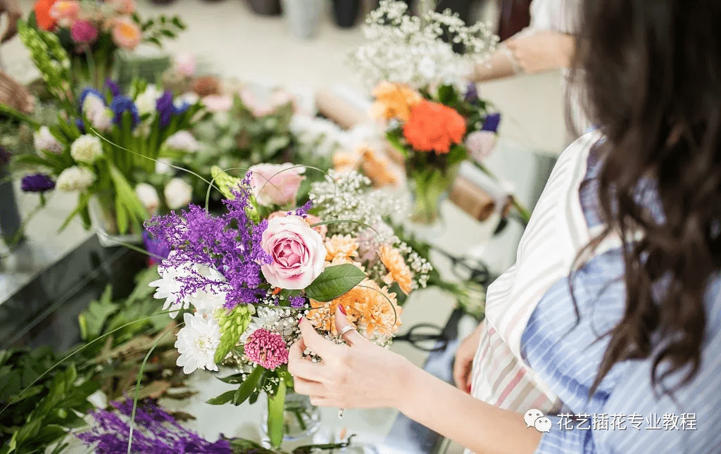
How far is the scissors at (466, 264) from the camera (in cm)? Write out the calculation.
Edge pixels: (432, 249), (489, 271)
True span across the line of sight ≈ 14.4 cm
Span in the image = √((489 − 432)² + (271 − 249)²) = 61 px
Focal length ≈ 530 px
Distance = focal length × true span ÷ span in the image = 530 × 14.4 ÷ 61 = 125.1 cm
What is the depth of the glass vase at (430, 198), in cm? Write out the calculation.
Edge pixels: (432, 166), (432, 224)
True span across the line of sight ≈ 14.3 cm
Span in the image = 224 − 166 = 58 px
Distance = focal length × true span ÷ span in the image = 530 × 14.3 ÷ 58 = 130.7 cm
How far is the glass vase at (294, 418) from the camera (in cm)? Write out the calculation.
Edge pixels: (263, 417), (320, 417)
True span across the line of sight ≈ 9.3 cm
Span in the image = 320 − 263 = 57 px
Distance = focal length × true span ÷ span in the image = 530 × 9.3 ÷ 57 = 86.5 cm
